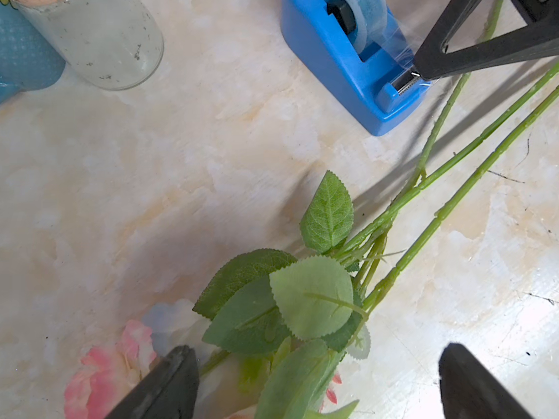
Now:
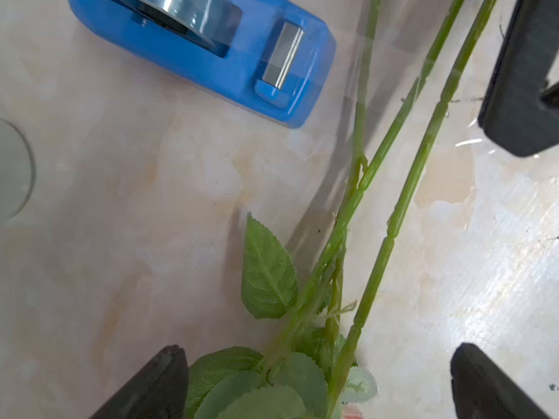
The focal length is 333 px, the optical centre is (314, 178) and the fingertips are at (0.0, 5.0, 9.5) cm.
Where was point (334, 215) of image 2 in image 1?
[386, 202]
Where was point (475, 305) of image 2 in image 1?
[460, 321]
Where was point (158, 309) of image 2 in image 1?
[202, 218]
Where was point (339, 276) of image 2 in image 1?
[382, 240]
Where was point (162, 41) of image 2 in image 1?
[333, 29]
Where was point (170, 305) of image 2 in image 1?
[215, 219]
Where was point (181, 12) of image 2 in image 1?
[362, 15]
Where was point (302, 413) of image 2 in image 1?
[350, 301]
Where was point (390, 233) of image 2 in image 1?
[426, 231]
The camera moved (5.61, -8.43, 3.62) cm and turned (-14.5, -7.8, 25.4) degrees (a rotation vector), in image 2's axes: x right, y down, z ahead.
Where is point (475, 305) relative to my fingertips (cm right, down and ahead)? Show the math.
Match in image 1: (460, 321)
Lens distortion: small
With the camera's turn undone = (460, 321) rotated by (14.5, 7.8, -25.4) degrees = (539, 153)
Parallax in y = 153 - 305 = -152 px
Pixels from centre = 153 - 178 = -25 px
Depth = (focal length × move down - pixels from centre × move ahead) / parallax = (333 × (-8.43) - (-25) × 3.62) / (-152) = (-2807.19 - (-90.5)) / (-152) = -2716.69 / (-152) = 17.9 cm
Right of the camera ≈ 8.6 cm
Down from the camera ≈ 6.4 cm
Offset = (right, down, depth) - fingertips = (8.6, 6.4, 17.9) - (0.0, 5.0, 9.5) = (8.6, 1.4, 8.4) cm
Is that point where the fingertips would close? no
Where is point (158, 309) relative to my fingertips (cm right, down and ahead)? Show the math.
Match in image 1: (202, 218)
Lens distortion: small
With the camera's turn undone = (202, 218) rotated by (14.5, 7.8, -25.4) degrees = (259, 169)
Parallax in y = 169 - 309 = -140 px
Pixels from centre = 169 - 178 = -9 px
Depth = (focal length × move down - pixels from centre × move ahead) / parallax = (333 × (-8.43) - (-9) × 3.62) / (-140) = (-2807.19 - (-32.58)) / (-140) = -2774.61 / (-140) = 19.8 cm
Right of the camera ≈ -9.4 cm
Down from the camera ≈ 7.3 cm
Offset = (right, down, depth) - fingertips = (-9.4, 7.3, 19.8) - (0.0, 5.0, 9.5) = (-9.4, 2.3, 10.3) cm
Is that point where the fingertips would close? no
